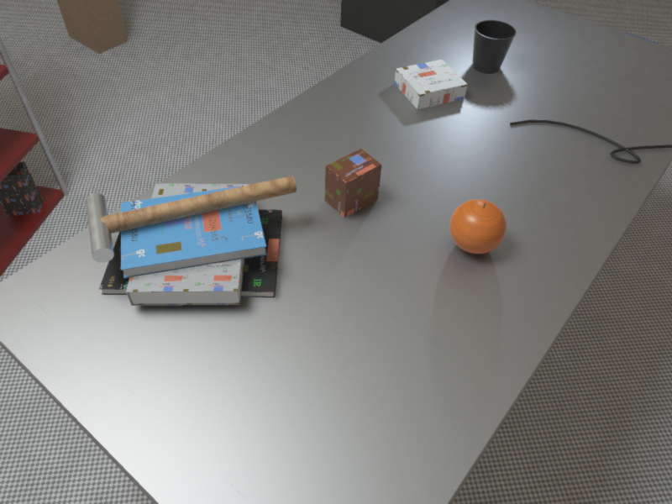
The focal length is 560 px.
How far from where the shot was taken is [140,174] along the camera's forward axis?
1.99 meters

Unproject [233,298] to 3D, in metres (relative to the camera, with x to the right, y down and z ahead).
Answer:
(-0.138, 0.062, 0.747)

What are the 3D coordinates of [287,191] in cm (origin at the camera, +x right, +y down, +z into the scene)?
(-7.1, -8.9, 81.8)

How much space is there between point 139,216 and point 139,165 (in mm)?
1360

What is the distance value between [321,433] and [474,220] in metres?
0.36

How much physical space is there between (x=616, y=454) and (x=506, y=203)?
0.82 metres

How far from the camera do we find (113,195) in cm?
190.9

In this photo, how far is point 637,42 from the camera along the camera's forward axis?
1.31 m

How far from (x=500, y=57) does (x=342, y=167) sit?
1.735 feet

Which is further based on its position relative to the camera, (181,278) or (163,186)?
(163,186)

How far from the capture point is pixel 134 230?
2.541 ft

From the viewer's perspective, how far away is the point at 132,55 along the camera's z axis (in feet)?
8.28

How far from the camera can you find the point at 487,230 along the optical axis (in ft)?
2.60

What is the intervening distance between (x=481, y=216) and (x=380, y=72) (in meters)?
0.52

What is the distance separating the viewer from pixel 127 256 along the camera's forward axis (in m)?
0.74

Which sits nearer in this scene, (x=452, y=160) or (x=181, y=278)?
(x=181, y=278)

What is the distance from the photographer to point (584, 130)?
106.1 cm

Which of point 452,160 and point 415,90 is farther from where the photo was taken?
point 415,90

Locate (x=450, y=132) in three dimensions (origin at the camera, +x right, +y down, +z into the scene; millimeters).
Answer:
(216, -225, 1051)

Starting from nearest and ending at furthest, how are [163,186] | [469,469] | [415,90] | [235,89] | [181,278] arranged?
[469,469] → [181,278] → [163,186] → [415,90] → [235,89]

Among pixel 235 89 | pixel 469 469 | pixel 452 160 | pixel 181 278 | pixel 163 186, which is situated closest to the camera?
pixel 469 469

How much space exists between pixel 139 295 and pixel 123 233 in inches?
3.74

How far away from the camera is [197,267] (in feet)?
2.48
